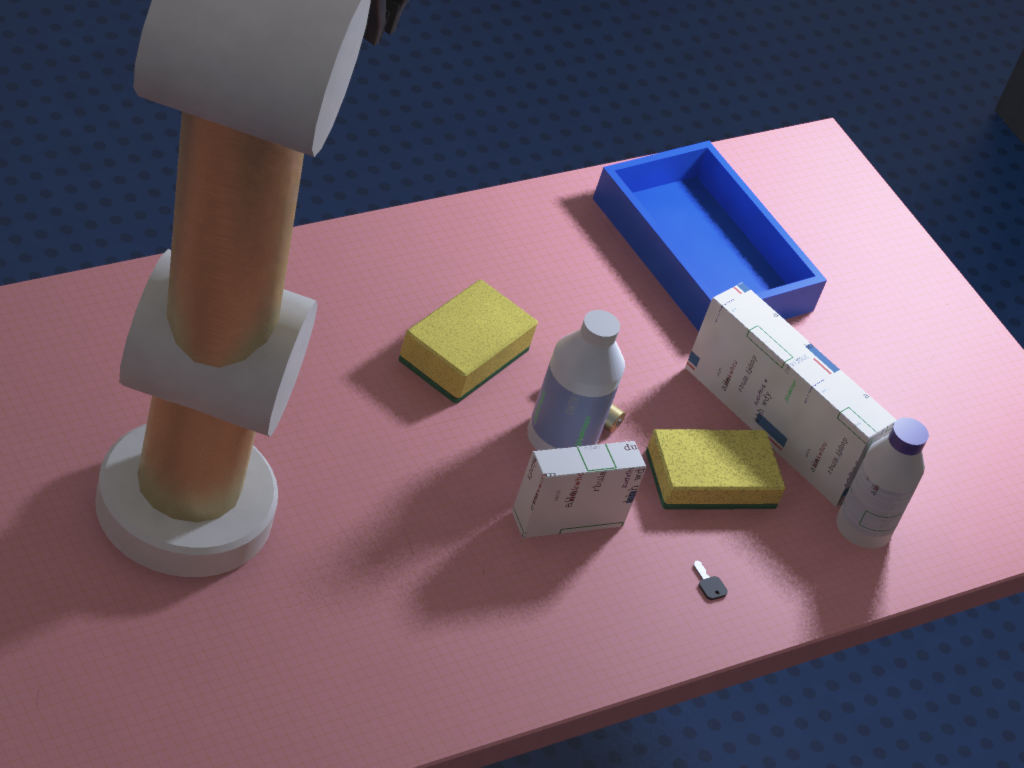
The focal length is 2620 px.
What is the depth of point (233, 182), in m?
1.663
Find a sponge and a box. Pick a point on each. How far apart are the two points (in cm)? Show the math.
Sponge: pixel (715, 469), depth ≈ 217.7 cm
Box: pixel (787, 390), depth ≈ 220.6 cm
Gap in the image plane ≈ 9.1 cm
Depth gap = 220.6 − 217.7 = 2.9 cm
Straight-line distance = √(gap in the image plane² + depth gap²) = √(9.1² + 2.9²) = 9.6 cm
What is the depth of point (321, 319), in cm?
223.3
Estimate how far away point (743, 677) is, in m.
2.093
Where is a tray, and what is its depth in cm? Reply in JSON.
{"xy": [705, 232], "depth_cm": 242.0}
